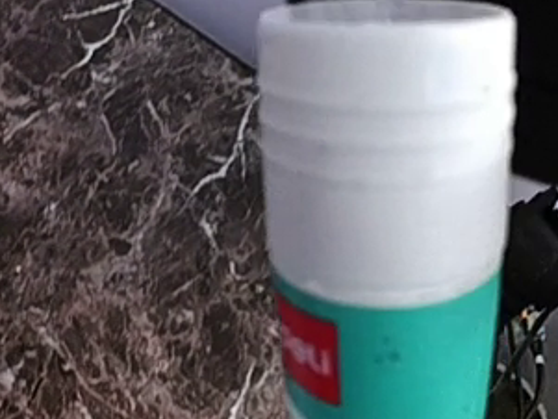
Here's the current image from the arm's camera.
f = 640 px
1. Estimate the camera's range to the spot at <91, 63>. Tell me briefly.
Roughly 549 mm from the viewpoint.
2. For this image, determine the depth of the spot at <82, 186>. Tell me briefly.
It's roughly 462 mm from the lens.
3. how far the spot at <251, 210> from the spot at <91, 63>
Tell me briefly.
It's about 196 mm.
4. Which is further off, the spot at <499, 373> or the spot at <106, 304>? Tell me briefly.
The spot at <499, 373> lies farther out.
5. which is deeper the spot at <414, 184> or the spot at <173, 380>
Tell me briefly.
That would be the spot at <173, 380>.
